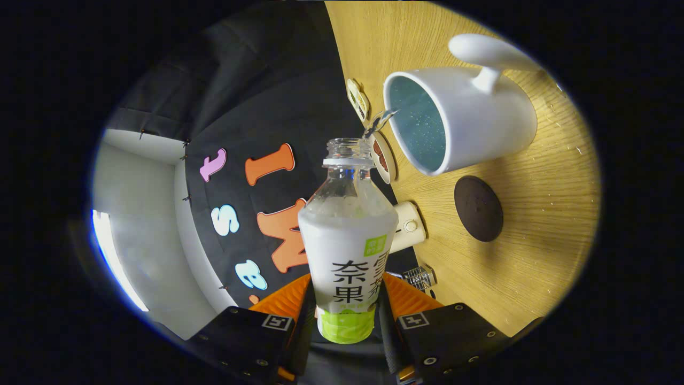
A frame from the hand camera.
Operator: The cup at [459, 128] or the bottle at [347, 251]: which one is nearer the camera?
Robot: cup
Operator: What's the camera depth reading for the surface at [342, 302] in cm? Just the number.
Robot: 10.0
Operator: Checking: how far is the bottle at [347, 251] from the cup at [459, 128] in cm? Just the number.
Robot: 8.7
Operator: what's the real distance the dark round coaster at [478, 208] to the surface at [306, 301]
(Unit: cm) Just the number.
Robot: 22.0
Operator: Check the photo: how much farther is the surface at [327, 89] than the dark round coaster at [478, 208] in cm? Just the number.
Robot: 57.2
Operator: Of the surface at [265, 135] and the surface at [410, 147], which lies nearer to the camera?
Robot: surface at [410, 147]
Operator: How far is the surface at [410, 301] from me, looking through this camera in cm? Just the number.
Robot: 8.8
